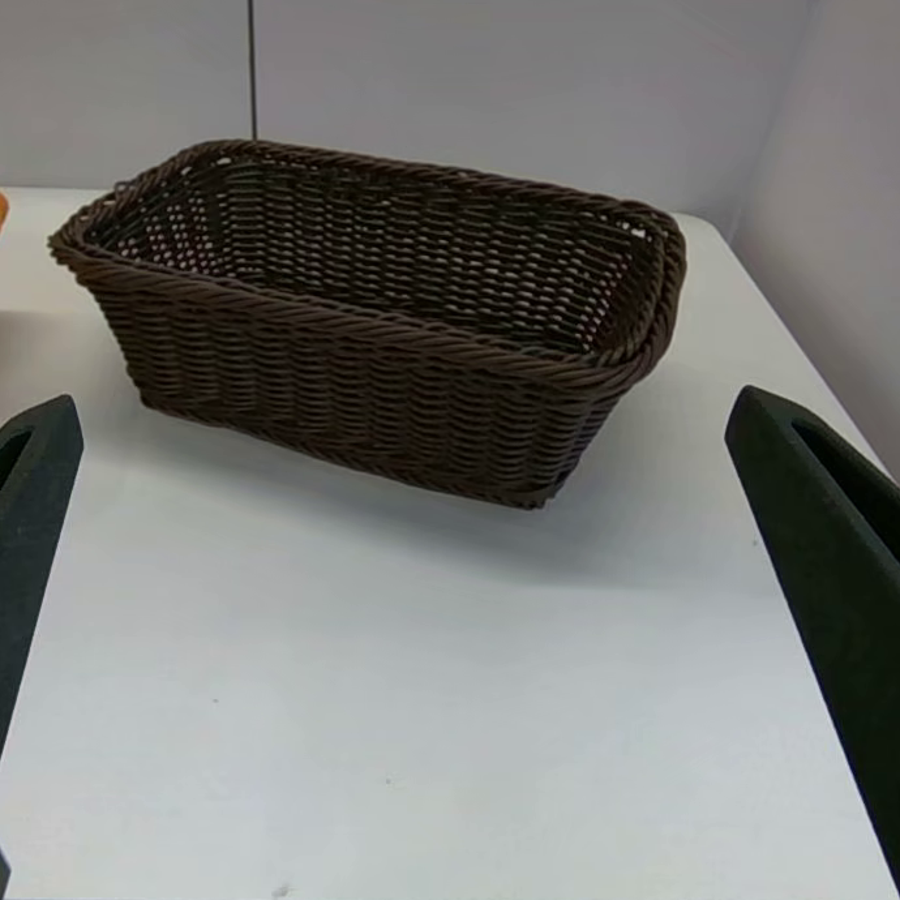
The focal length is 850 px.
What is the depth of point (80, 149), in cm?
68.4
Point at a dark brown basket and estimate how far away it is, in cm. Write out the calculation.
Pixel: (407, 372)
Opposite edges: (53, 250), (650, 369)
Size in pixels = √((650 − 53)² + (369 − 250)²) = 609 px
True size ≈ 26.6 cm
Depth = focal length × true size / size in pixels = 850 × 26.6 / 609 = 37.1 cm
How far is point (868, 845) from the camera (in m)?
0.263
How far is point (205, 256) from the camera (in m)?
0.516
